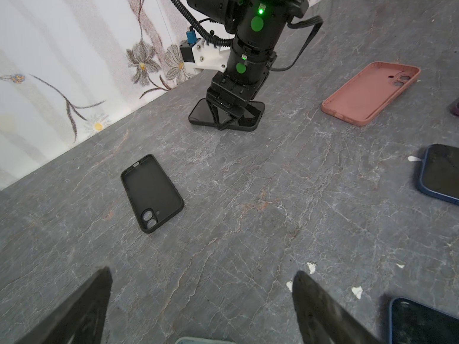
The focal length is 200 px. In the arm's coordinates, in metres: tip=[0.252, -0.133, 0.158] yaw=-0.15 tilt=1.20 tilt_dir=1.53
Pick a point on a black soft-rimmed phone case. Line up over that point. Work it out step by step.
Black soft-rimmed phone case: pixel (153, 195)
Going straight down, the gripper lands at: (241, 318)
Error right in the picture ~ -0.124 m
Error up in the picture ~ 0.163 m
Picture right, in the arm's axes = (cos(yaw), sin(yaw)) = (cos(-0.15), sin(-0.15)) = (0.989, -0.149)
Picture up, in the arm's axes = (-sin(yaw), cos(yaw)) = (0.149, 0.989)
Move = error right * picture right + error up * picture up = -0.124 * (0.989, -0.149) + 0.163 * (0.149, 0.989) = (-0.098, 0.180) m
New position = tip + move = (0.252, -0.133) + (-0.098, 0.180) = (0.154, 0.047) m
Length of the move = sqrt((-0.098)**2 + 0.180**2) = 0.205 m
Lined up before the move (within 0.02 m)? 0.205 >= 0.02, so no
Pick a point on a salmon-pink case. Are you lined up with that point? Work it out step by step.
Salmon-pink case: pixel (355, 104)
Going straight down, the gripper lands at: (241, 318)
Error right in the picture ~ 0.228 m
Error up in the picture ~ 0.260 m
Picture right, in the arm's axes = (cos(yaw), sin(yaw)) = (cos(-0.15), sin(-0.15)) = (0.989, -0.149)
Picture up, in the arm's axes = (-sin(yaw), cos(yaw)) = (0.149, 0.989)
Move = error right * picture right + error up * picture up = 0.228 * (0.989, -0.149) + 0.260 * (0.149, 0.989) = (0.264, 0.223) m
New position = tip + move = (0.252, -0.133) + (0.264, 0.223) = (0.516, 0.090) m
Length of the move = sqrt(0.264**2 + 0.223**2) = 0.346 m
Lined up (within 0.02 m)? 0.346 >= 0.02, so no
